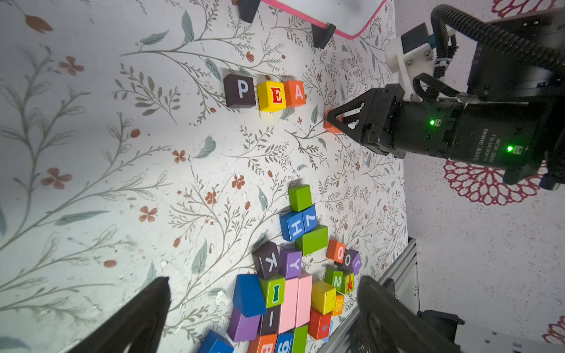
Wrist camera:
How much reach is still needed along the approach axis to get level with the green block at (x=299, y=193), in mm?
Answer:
Something like 171 millimetres.
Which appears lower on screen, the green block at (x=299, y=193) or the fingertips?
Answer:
The fingertips are lower in the frame.
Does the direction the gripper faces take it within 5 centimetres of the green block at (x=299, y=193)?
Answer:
no
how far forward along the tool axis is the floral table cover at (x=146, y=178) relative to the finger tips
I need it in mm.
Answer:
91 millimetres or so.
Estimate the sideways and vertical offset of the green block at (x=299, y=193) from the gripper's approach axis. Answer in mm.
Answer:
It's 36 millimetres to the right and 57 millimetres down.
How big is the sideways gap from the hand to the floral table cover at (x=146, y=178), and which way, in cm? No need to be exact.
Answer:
Roughly 11 centimetres to the left.
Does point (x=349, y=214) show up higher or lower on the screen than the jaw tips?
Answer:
Point (x=349, y=214) is higher in the 2D image.
